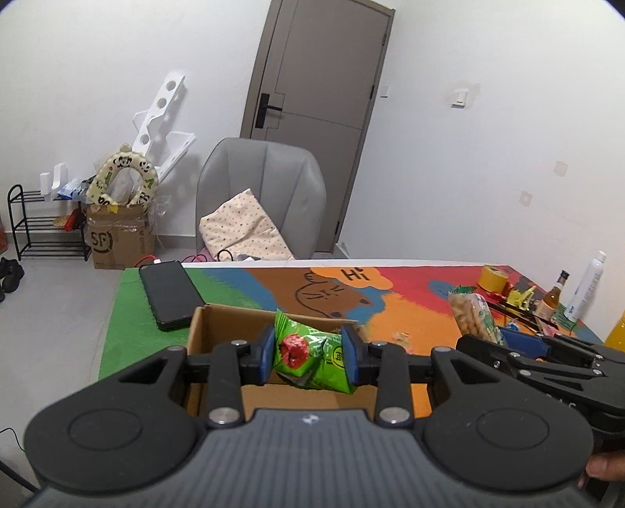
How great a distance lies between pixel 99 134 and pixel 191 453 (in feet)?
6.57

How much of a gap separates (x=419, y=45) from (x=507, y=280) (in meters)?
1.56

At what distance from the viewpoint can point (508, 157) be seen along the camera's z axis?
942mm

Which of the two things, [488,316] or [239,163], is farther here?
[239,163]

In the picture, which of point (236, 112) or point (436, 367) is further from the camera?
point (236, 112)

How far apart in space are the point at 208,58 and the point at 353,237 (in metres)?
1.61

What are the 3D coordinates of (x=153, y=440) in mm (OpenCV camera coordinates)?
(-33, 38, 46)

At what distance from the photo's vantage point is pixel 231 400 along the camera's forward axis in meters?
0.07

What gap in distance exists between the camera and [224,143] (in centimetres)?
98.0

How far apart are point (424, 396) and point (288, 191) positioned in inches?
35.34

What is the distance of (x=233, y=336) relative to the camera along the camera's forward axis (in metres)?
0.26

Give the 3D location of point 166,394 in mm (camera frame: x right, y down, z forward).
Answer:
(-38, 35, 65)

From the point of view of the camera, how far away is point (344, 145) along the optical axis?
6.484 ft

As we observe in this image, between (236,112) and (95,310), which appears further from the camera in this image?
(236,112)

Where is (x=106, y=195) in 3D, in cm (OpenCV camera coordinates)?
(-111.2, -35.7, 128.1)

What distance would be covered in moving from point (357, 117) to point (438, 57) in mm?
780

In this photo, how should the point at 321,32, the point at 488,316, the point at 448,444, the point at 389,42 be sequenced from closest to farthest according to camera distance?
1. the point at 448,444
2. the point at 488,316
3. the point at 321,32
4. the point at 389,42

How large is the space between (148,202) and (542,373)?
5.486 ft

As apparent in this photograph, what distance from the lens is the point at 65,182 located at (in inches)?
52.62

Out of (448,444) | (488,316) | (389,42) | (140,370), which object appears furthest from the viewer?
(389,42)

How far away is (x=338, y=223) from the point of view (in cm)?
229.0

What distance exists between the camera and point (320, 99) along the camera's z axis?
5.736 ft

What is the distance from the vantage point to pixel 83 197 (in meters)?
1.26
